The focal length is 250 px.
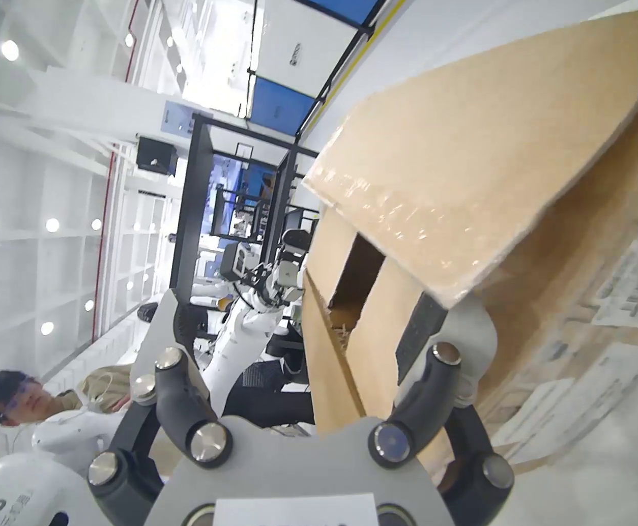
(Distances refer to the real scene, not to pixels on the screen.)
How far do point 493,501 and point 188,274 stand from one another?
42.66 inches

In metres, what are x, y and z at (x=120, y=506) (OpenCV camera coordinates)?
(-0.052, 0.064, 0.057)

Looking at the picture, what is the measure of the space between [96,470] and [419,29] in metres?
2.38

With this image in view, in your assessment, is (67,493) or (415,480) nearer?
(415,480)

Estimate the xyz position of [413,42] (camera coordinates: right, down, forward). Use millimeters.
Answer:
(659, -1527, 1661)

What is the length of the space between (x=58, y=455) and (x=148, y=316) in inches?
54.10

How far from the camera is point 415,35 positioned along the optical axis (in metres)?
1.65

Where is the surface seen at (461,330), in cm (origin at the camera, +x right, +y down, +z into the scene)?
(4.6, 2.3, 8.0)

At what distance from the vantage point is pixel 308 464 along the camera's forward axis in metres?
0.06

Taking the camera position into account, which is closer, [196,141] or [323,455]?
[323,455]

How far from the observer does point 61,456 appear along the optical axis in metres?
0.38

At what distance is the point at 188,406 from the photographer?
0.216 ft

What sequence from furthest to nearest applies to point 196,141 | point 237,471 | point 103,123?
point 103,123 > point 196,141 > point 237,471

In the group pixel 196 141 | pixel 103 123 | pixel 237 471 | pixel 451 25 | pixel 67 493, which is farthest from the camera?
pixel 103 123

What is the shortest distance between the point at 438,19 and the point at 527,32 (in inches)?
31.78

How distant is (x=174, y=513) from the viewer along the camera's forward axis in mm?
53

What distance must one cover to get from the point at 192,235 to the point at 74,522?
808 mm

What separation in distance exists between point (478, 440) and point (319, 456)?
0.05 meters

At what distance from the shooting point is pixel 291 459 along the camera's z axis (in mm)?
60

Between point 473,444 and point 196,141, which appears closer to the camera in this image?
point 473,444

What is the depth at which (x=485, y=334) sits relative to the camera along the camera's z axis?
0.08 meters

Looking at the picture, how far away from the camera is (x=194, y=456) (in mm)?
57

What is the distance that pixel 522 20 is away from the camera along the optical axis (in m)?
0.91
